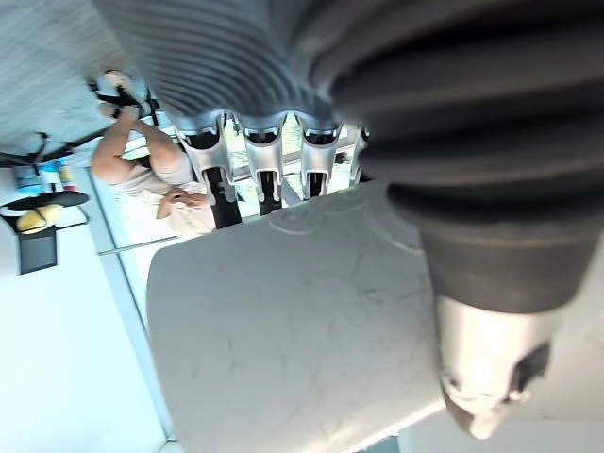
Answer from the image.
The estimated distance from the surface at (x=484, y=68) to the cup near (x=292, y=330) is 68mm.
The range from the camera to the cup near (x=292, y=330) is 77mm.
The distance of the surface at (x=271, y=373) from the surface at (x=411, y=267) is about 49mm.
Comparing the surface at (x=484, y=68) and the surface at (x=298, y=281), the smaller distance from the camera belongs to the surface at (x=484, y=68).
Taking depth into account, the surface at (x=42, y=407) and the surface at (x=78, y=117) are 1505mm apart.
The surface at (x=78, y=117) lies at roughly 1033mm from the camera.
